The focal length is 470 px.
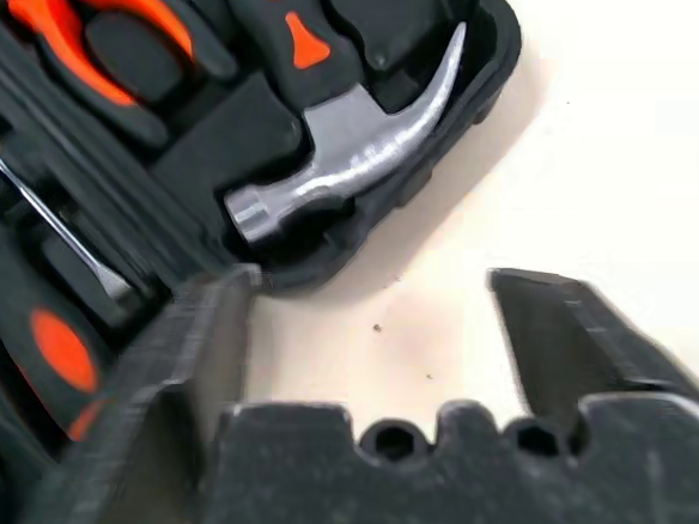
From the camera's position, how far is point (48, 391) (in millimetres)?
147

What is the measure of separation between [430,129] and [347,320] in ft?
0.227

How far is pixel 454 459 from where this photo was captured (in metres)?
0.055

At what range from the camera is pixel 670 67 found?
0.567ft

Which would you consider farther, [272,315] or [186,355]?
[272,315]

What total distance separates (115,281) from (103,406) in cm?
10.0

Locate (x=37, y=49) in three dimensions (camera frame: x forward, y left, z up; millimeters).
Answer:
(180, 121, 83)

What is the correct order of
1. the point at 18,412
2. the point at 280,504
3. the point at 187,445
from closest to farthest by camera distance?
the point at 280,504
the point at 187,445
the point at 18,412

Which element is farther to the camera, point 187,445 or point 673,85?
point 673,85

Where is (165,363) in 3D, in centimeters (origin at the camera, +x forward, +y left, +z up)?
(7.0, 2.8, -1.5)

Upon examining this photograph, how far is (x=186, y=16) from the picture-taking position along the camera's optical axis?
0.576 ft

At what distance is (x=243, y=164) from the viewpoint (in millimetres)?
159

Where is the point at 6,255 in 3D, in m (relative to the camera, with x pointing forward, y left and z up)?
(0.162, 0.120, 0.002)

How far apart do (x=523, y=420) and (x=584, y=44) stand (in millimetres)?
169

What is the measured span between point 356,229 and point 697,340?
0.112m

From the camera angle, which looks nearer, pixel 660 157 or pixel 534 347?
pixel 534 347

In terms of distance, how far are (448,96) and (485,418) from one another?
0.125m

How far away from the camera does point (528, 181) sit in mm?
167

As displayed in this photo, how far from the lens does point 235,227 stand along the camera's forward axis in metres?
0.159

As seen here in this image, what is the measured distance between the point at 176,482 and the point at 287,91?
0.431 feet

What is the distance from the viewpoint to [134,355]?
0.233ft

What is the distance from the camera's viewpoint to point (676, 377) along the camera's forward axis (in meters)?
0.066

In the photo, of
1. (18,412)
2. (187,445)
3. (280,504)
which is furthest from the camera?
(18,412)
